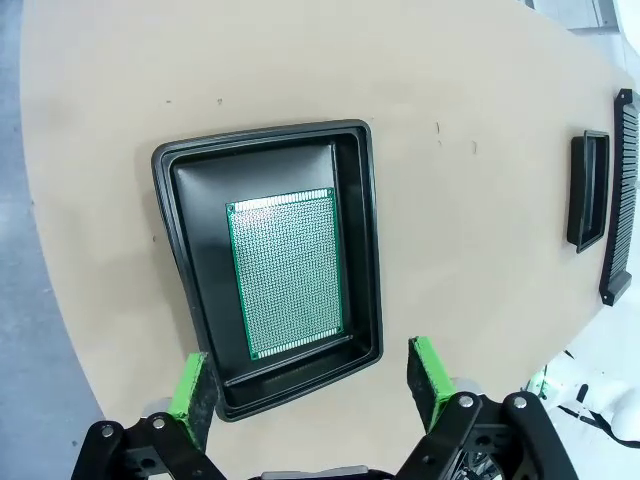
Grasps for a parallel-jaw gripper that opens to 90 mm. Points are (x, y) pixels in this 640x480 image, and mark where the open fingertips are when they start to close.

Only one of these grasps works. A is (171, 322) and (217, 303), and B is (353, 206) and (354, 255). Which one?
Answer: A

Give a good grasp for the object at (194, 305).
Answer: [[168, 302], [213, 290]]

